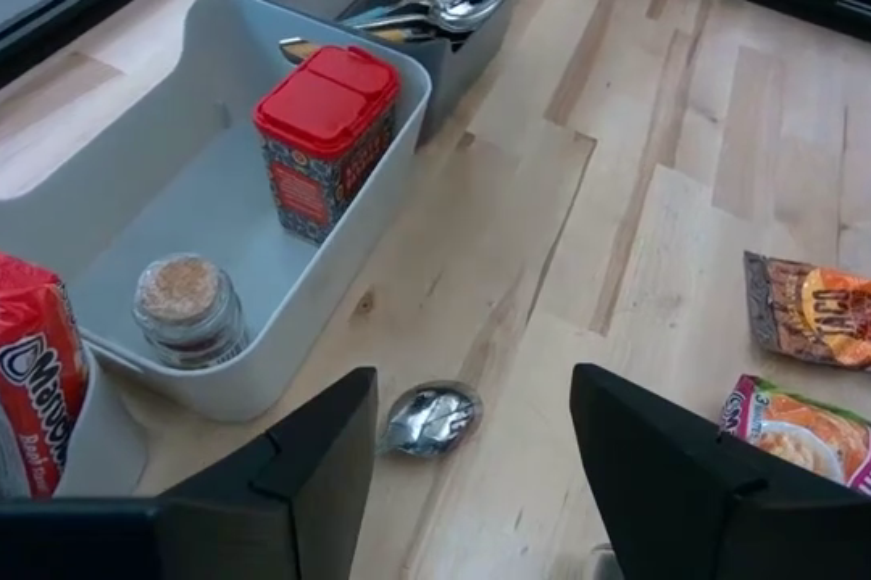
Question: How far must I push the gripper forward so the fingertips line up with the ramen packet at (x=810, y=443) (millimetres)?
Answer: Approx. 98 mm

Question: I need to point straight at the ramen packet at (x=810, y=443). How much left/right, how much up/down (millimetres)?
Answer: Right by 160 mm, then down by 86 mm

